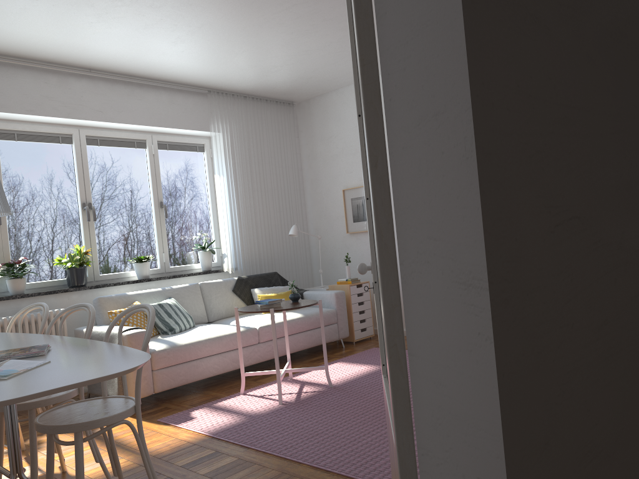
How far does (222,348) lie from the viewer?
462 cm

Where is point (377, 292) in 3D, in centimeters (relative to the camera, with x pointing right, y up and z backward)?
(10, -8, -99)

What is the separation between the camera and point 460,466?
0.56m

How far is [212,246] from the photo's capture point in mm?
6297

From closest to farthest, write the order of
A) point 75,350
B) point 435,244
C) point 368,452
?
1. point 435,244
2. point 75,350
3. point 368,452

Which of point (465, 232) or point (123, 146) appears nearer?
point (465, 232)

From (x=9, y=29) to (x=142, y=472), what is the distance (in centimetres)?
331

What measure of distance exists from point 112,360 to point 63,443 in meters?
0.52

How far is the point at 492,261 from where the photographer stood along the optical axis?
533 millimetres

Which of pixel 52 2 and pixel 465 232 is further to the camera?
pixel 52 2

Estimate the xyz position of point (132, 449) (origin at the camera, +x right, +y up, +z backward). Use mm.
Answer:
(-1117, -1197, -3306)

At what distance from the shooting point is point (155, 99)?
5596 millimetres

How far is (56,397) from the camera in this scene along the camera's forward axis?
262 centimetres

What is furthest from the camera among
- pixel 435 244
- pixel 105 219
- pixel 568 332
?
pixel 105 219

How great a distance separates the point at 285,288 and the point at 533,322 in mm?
5363

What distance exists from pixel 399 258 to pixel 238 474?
2514 mm

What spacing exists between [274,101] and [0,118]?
2.99m

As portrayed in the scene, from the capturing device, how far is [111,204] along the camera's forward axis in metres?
5.46

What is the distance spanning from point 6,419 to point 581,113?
2132 millimetres

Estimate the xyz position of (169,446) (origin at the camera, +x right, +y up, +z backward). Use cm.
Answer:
(-89, -118, -330)

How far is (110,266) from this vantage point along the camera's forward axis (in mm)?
5418

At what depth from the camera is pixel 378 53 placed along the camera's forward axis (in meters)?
5.42

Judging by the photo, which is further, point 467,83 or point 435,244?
point 435,244
